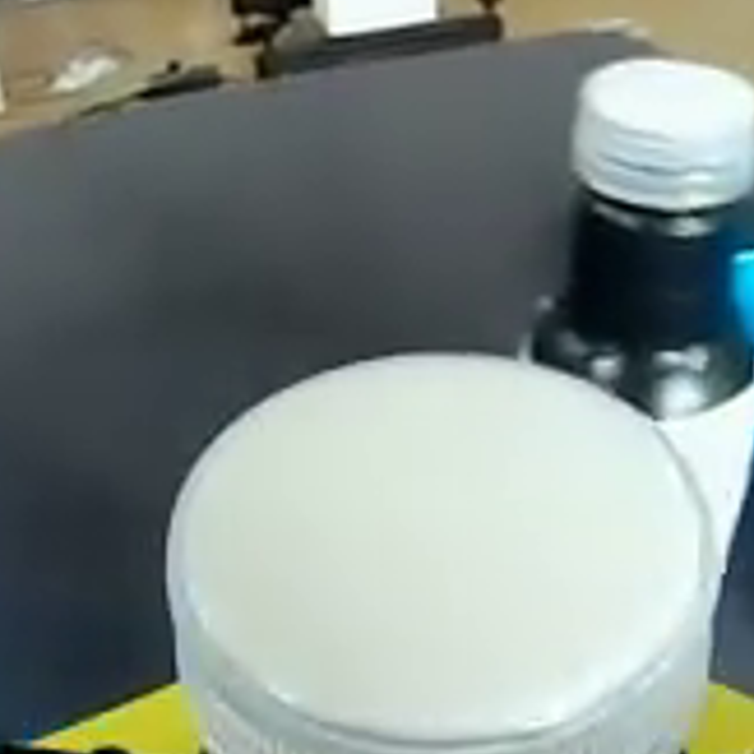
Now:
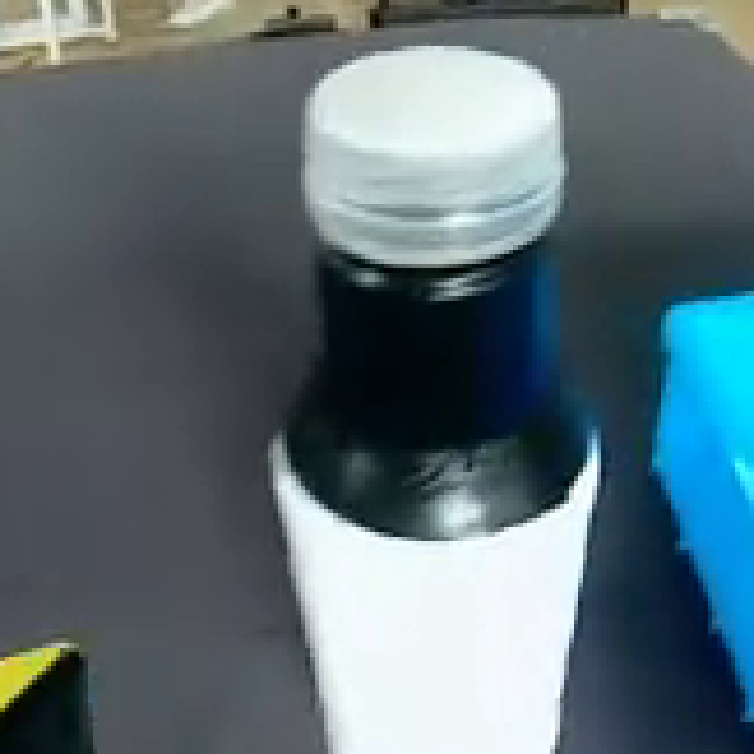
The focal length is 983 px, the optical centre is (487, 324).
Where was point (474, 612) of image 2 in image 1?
[700, 486]
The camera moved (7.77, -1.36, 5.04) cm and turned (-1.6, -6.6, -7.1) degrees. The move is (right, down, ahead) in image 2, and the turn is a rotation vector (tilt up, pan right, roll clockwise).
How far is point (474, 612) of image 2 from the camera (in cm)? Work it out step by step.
Match in image 1: (700, 486)
Lens distortion: too large to triangulate
Estimated depth ≈ 18.3 cm
